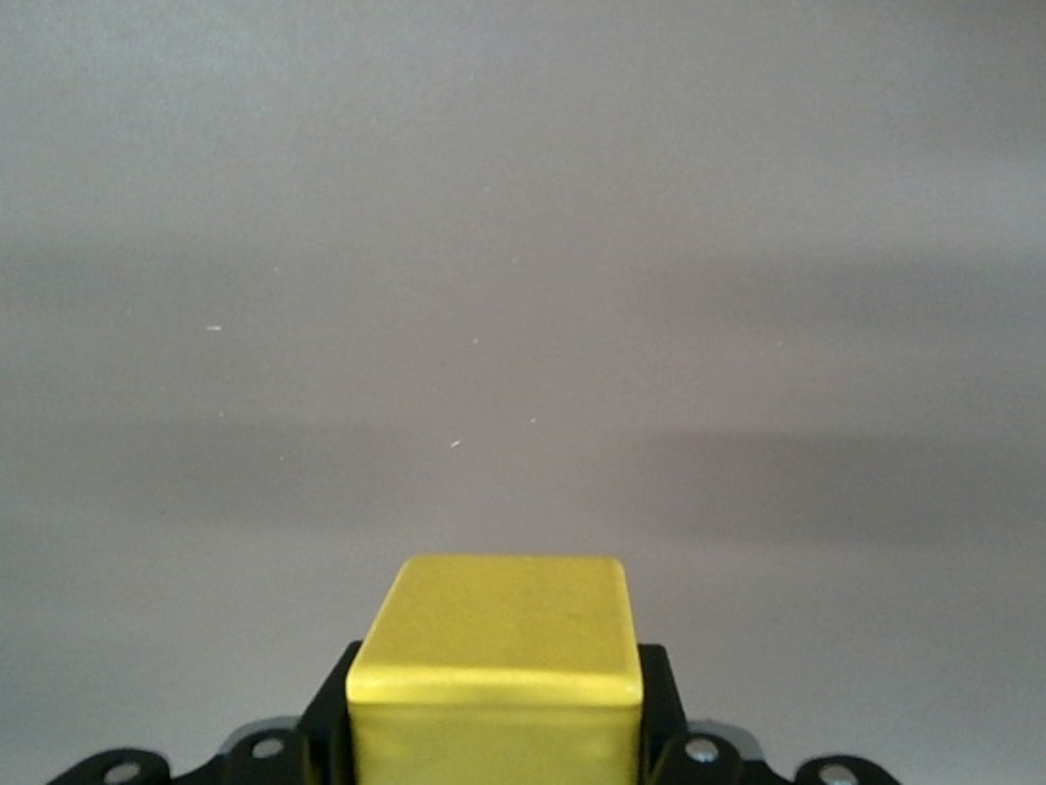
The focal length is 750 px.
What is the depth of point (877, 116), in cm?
30.2
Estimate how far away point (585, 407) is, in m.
0.352
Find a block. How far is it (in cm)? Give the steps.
Pixel: (496, 662)
Endpoints: (350, 713), (641, 713)
Span in the image = 641 - 350 = 291 px
True span ≈ 4.9 cm
Depth = focal length × true span / span in the image = 750 × 4.9 / 291 = 12.6 cm
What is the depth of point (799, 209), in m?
0.316
